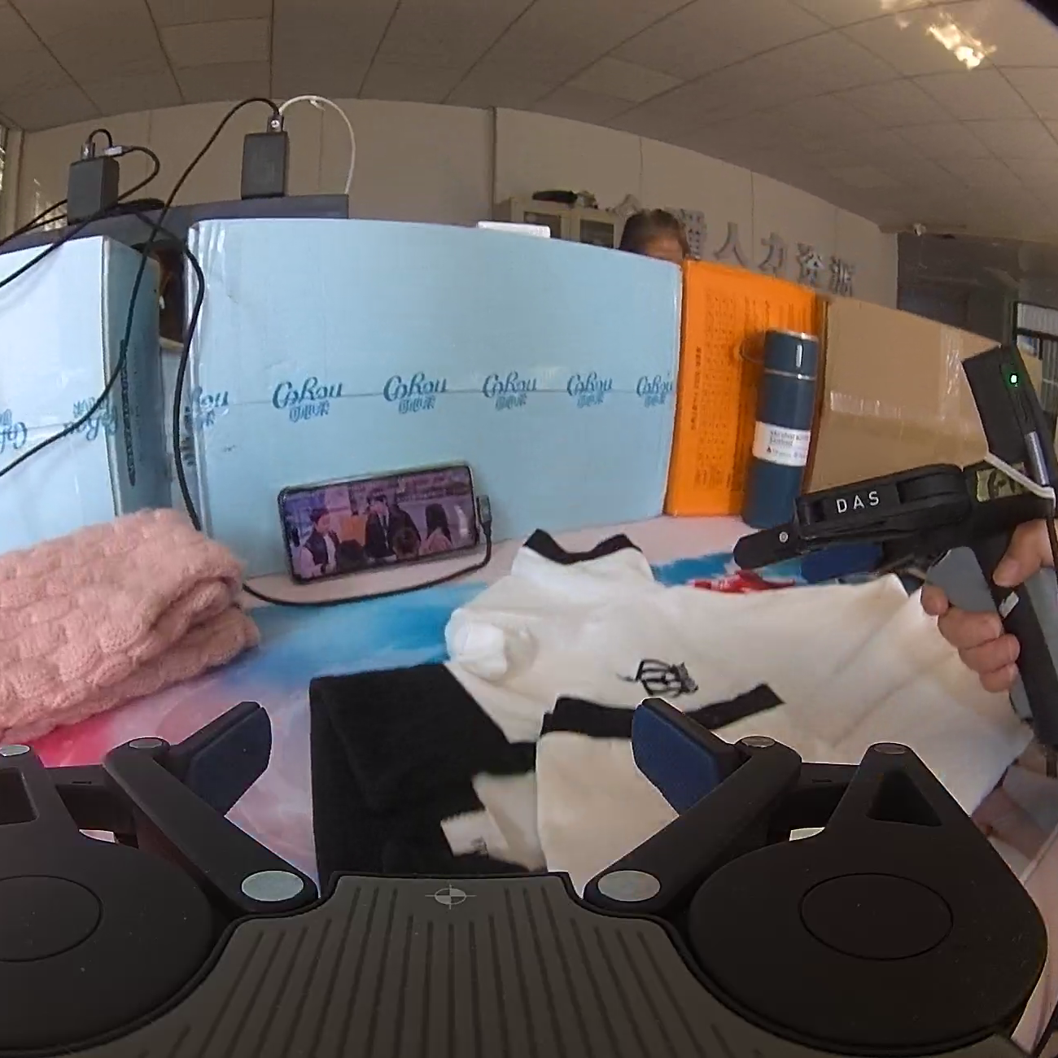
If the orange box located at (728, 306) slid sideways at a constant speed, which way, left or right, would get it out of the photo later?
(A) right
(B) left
B
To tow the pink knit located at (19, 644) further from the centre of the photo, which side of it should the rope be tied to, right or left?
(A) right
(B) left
B
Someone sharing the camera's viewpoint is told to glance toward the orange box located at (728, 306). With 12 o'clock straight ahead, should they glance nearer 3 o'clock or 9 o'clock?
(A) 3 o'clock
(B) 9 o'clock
A
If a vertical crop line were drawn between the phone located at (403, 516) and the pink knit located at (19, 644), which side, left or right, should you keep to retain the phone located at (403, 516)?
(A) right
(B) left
A
